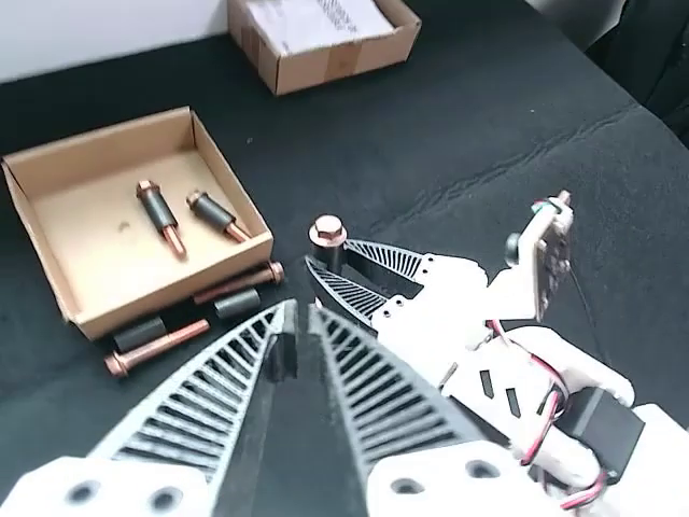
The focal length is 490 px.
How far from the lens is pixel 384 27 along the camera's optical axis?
1.989 ft

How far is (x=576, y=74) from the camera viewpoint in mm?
727

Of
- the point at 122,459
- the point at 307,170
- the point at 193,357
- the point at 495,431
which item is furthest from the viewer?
the point at 307,170

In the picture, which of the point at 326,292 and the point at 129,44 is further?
the point at 129,44

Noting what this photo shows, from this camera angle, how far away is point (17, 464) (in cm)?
31.6

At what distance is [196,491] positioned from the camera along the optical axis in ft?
0.24

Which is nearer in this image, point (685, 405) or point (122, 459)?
point (122, 459)

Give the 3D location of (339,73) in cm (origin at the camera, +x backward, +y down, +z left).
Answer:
(-59.1, -21.4, -0.6)

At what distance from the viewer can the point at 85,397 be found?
1.137 ft

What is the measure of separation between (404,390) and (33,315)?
0.36 m

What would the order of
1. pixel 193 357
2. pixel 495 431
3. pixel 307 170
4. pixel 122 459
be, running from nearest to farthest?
1. pixel 122 459
2. pixel 495 431
3. pixel 193 357
4. pixel 307 170

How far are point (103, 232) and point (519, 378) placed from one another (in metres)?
0.34

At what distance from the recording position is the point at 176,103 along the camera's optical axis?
0.51 m

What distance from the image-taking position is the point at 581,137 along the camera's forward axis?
649 millimetres

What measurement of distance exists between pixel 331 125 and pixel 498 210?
0.689 ft

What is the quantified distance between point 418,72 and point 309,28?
160 millimetres

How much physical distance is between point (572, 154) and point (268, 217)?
410 millimetres

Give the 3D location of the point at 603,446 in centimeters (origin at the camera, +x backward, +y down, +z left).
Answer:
(-24.2, 9.6, -13.3)

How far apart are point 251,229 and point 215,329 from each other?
0.315ft

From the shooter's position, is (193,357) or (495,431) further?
(193,357)

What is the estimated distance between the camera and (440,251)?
49.4cm

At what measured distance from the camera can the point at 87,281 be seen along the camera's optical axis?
0.39m

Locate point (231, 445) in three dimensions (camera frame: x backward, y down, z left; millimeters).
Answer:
(-87, 34, 18)
